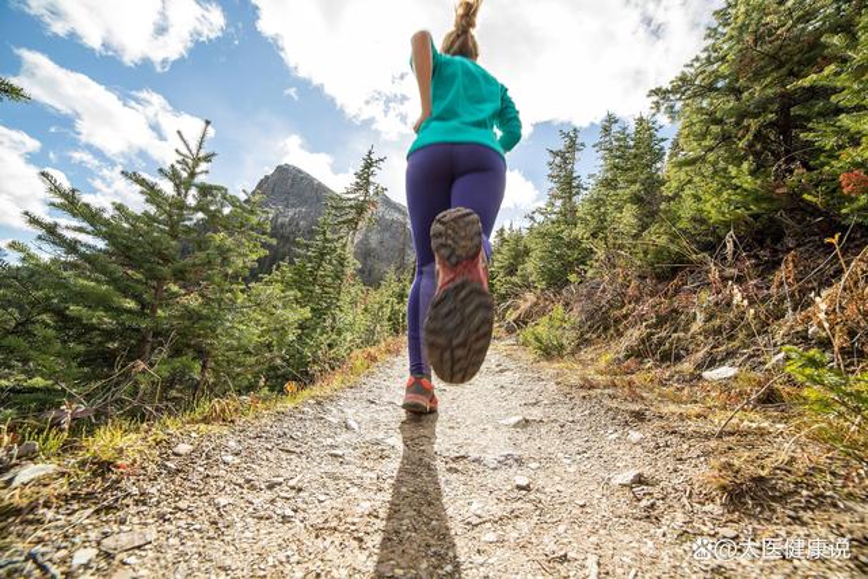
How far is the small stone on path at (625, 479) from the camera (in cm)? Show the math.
Edges: (612, 482), (643, 474)
True size: about 12.5 cm
Size in the image = sqrt((643 - 612)^2 + (482 - 474)^2) = 32 px
Focal length: about 390 px
Distance = focal length * true size / size in the image = 390 * 12.5 / 32 = 152.3 cm
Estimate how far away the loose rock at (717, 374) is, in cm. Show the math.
Edges: (703, 378), (738, 369)
True size: about 27.0 cm
Size in the image = sqrt((738 - 703)^2 + (378 - 369)^2) = 36 px
Distance = focal length * true size / size in the image = 390 * 27.0 / 36 = 292.5 cm
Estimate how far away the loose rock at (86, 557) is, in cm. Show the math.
Edges: (71, 559), (97, 553)
True size: about 6.4 cm
Size in the image = sqrt((97 - 71)^2 + (559 - 553)^2) = 27 px
Distance = focal length * true size / size in the image = 390 * 6.4 / 27 = 92.4 cm
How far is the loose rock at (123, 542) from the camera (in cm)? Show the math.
Edges: (99, 546), (154, 535)
True size: about 14.6 cm
Size in the image = sqrt((154 - 99)^2 + (546 - 535)^2) = 56 px
Distance = focal length * true size / size in the image = 390 * 14.6 / 56 = 101.7 cm
